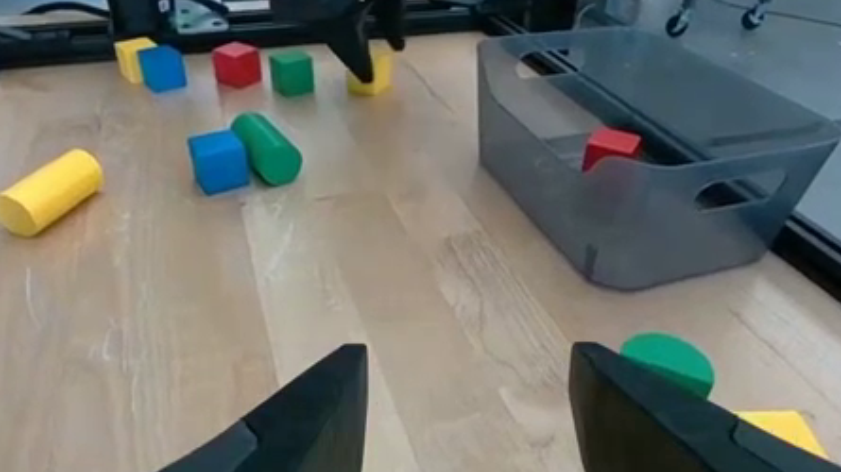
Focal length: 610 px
The yellow cylinder @ x=44, y=195 measures 0.028 m across.
In reality, the blue cube @ x=216, y=148 is 0.034 m wide.
The camera is separated from the blue cube @ x=216, y=148 by 0.396 m.
The green cylinder @ x=276, y=157 lies at a distance from the blue cube @ x=216, y=148 of about 0.039 m.
In this photo, of the green block @ x=658, y=350 and the green cylinder @ x=276, y=157, the more distant one is the green cylinder.
The maximum extent of the yellow cylinder @ x=44, y=195 is roughly 0.065 m.
